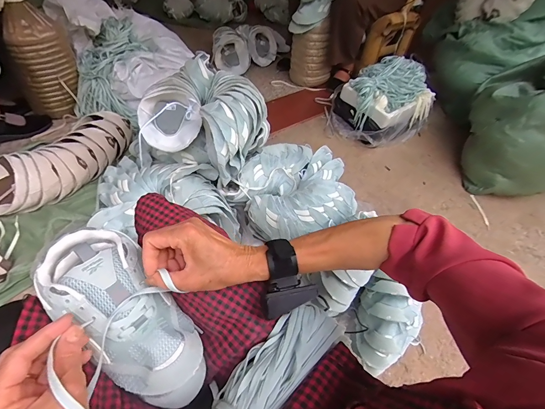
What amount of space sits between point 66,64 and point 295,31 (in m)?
0.91

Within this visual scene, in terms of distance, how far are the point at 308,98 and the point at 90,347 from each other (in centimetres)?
128.9

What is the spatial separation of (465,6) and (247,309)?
1.47 meters

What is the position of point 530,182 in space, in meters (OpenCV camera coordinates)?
(0.978, -0.084, 1.091)

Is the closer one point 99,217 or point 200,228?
point 200,228

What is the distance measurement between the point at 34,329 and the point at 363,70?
1338 mm

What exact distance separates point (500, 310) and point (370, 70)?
1202 mm

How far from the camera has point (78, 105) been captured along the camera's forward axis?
108.8cm

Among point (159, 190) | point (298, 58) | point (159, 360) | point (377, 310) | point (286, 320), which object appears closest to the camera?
point (159, 360)

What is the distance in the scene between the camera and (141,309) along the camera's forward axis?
328mm

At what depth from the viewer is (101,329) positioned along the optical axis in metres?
0.30

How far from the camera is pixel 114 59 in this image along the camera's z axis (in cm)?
110.4

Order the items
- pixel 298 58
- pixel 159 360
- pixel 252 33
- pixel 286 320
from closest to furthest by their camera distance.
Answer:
pixel 159 360 → pixel 286 320 → pixel 298 58 → pixel 252 33

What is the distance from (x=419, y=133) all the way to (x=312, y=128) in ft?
1.63

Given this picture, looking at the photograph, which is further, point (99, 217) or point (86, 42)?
point (86, 42)

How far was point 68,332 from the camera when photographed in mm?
277

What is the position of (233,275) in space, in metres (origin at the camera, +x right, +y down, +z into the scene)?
(-0.045, 0.081, 0.329)

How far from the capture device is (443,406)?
20.6 centimetres

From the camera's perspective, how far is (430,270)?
29.9 centimetres

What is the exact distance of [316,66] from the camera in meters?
1.34

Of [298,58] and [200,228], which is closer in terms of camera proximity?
[200,228]

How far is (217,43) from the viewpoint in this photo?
1441 mm

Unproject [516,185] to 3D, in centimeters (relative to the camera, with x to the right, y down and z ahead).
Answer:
(93.9, -7.3, 110.8)
